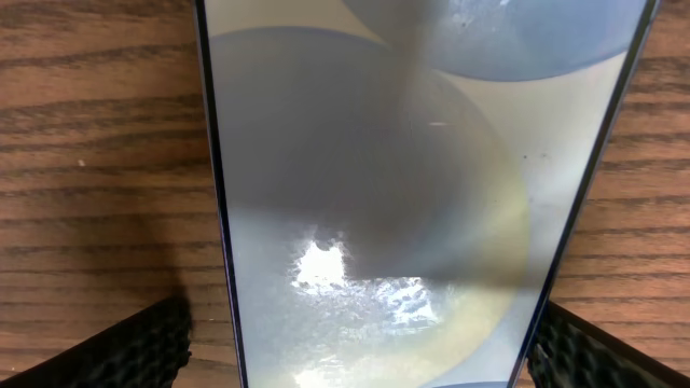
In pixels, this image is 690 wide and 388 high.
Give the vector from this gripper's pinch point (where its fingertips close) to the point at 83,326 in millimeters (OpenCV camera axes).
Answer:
(-73, 3, 3)

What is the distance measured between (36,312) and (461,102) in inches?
4.79

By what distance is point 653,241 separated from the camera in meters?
0.085

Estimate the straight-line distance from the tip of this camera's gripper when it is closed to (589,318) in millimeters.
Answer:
68

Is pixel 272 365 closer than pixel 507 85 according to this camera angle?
No

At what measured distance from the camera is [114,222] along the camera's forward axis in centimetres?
8.3

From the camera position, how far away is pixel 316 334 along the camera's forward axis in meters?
0.088

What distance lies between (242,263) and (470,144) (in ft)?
0.181

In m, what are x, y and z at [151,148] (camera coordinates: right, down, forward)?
(-0.042, -0.010, 0.076)

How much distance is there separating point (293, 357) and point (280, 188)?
49 mm

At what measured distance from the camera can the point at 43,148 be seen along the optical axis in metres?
0.076

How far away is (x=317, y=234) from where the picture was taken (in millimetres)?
76

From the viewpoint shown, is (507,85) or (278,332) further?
(278,332)

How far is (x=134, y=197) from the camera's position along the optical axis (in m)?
0.081

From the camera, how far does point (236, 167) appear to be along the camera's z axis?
0.229 feet

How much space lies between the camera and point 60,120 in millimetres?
73

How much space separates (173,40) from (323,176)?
39 mm

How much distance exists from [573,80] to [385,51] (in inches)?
1.33

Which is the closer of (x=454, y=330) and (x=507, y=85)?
(x=507, y=85)

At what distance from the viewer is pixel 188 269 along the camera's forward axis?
8.9 cm

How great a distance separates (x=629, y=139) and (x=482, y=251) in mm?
39

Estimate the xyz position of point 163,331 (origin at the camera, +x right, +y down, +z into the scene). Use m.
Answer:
(-0.044, 0.033, 0.085)

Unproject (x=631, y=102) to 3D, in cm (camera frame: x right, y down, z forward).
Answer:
(5.8, -1.9, 7.1)

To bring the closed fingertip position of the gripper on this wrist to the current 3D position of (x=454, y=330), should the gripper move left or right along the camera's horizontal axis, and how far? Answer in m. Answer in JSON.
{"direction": "right", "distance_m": 0.028}
